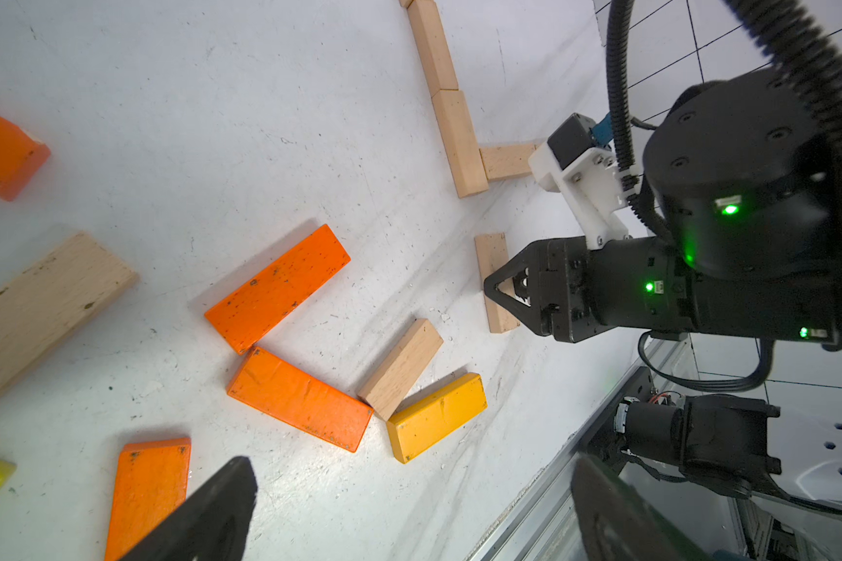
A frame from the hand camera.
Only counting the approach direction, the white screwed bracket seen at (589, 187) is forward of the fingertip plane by 17.9 cm.
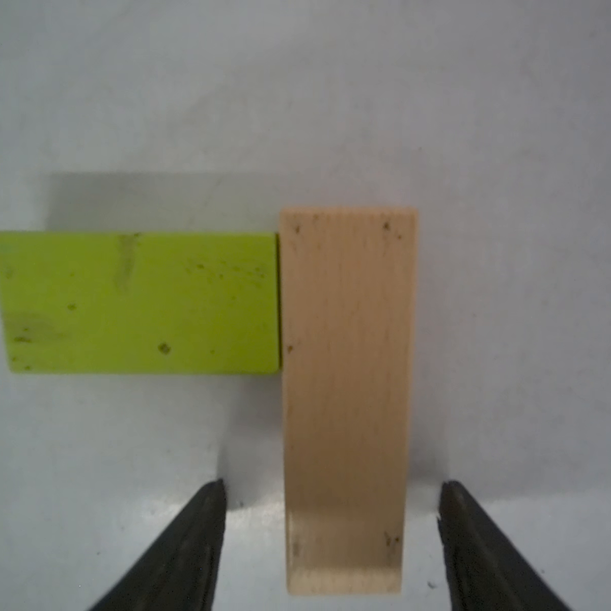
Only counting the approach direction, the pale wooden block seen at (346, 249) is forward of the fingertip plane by 0.6 cm.
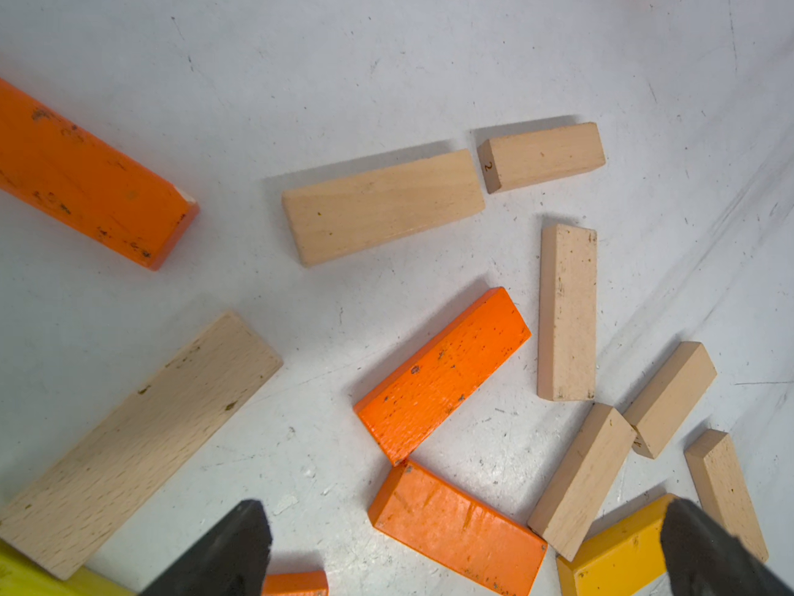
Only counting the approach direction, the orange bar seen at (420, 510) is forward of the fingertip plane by 5.7 cm.
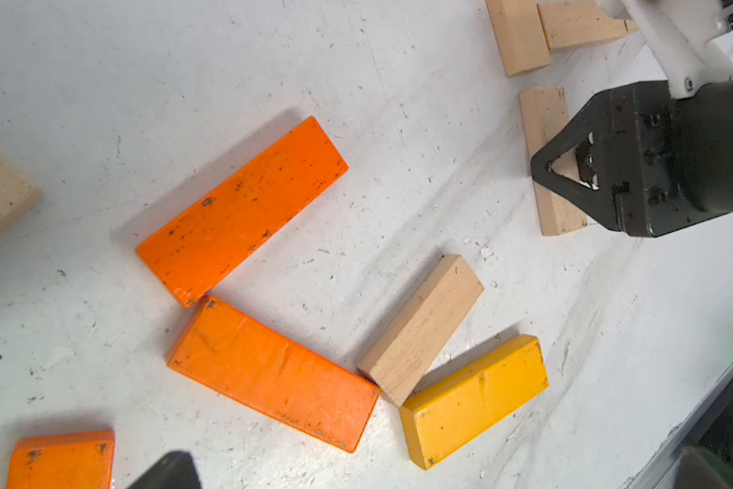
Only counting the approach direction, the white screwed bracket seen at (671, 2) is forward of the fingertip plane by 18.8 cm.
